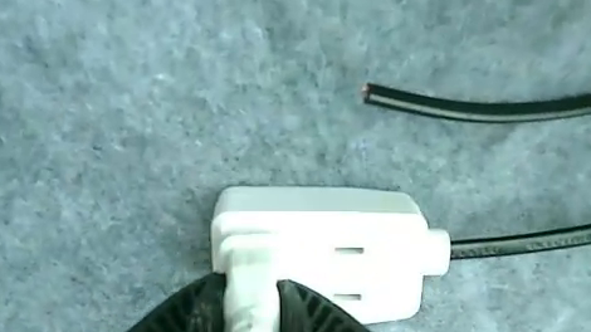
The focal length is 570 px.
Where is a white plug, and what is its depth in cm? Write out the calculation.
Location: (361, 247)
Edge pixels: (211, 246), (448, 261)
Size in pixels = √((448 − 211)² + (261 − 246)²) = 237 px
Physical size ≈ 5.8 cm
Distance from the camera = focal length × physical size ÷ size in pixels = 570 × 5.8 ÷ 237 = 13.9 cm
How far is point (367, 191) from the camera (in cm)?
14.4
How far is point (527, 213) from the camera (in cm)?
15.3
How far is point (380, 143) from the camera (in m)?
0.144
